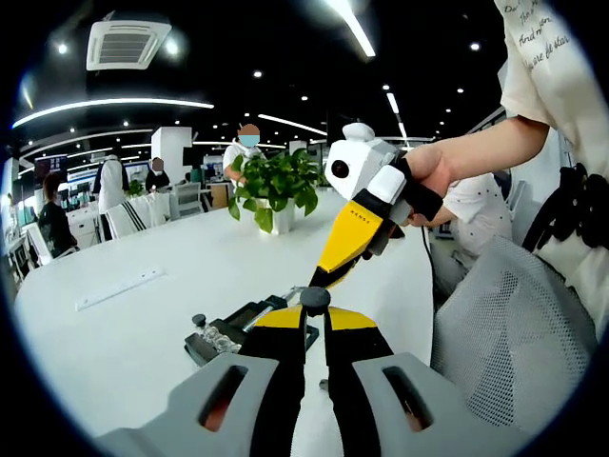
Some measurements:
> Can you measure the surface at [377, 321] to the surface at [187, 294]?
~36.0 centimetres
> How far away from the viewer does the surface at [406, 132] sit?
~523.6 centimetres
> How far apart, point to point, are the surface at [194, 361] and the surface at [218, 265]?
~30.9 centimetres
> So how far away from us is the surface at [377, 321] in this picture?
~28.0 centimetres
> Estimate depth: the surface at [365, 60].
~252.3 centimetres
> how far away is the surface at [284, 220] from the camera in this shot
~70.8 centimetres
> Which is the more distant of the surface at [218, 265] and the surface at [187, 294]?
the surface at [218, 265]
